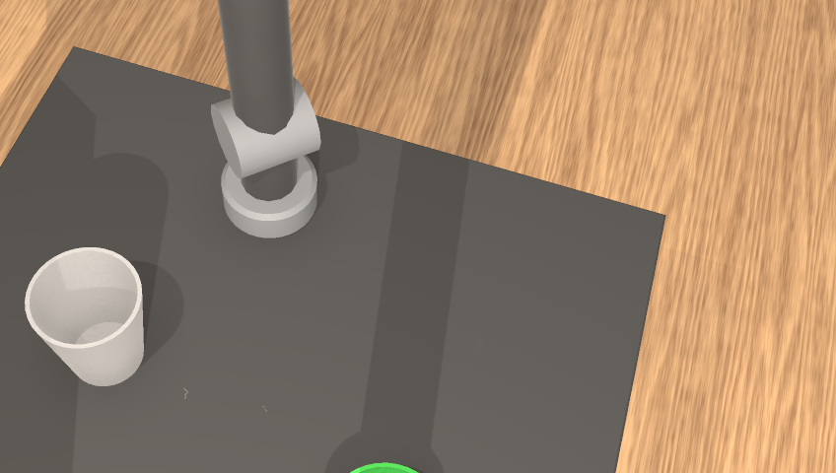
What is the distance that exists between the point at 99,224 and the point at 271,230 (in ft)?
0.465

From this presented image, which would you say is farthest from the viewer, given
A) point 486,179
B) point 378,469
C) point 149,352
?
point 486,179

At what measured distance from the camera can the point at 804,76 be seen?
2.101m

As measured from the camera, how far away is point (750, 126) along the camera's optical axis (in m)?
2.025

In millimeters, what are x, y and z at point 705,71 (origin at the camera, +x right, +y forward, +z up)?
(566, 2086, 325)

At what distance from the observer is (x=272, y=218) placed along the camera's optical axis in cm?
84.0

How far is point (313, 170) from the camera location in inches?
34.07

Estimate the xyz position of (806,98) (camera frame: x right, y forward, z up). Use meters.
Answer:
(0.761, 2.073, 0.271)

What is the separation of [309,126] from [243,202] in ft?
0.330

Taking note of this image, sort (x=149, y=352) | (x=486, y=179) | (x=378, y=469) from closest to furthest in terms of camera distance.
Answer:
1. (x=378, y=469)
2. (x=149, y=352)
3. (x=486, y=179)

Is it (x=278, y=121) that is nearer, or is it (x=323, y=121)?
(x=278, y=121)

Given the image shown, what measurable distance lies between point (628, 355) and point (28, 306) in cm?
45.1

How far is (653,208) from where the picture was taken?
191.1 centimetres

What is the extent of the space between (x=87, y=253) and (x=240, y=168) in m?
0.124

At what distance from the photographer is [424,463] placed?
78.2cm

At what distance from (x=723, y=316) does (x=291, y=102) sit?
1.236 metres

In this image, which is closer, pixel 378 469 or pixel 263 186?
pixel 378 469

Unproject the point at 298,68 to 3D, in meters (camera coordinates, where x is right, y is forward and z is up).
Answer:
(-0.227, 2.006, 0.318)

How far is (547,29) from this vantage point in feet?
6.915

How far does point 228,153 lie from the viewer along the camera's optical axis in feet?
2.618

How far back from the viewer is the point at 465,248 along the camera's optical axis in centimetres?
87.8

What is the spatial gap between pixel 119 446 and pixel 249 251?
7.29 inches

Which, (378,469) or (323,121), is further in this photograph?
(323,121)
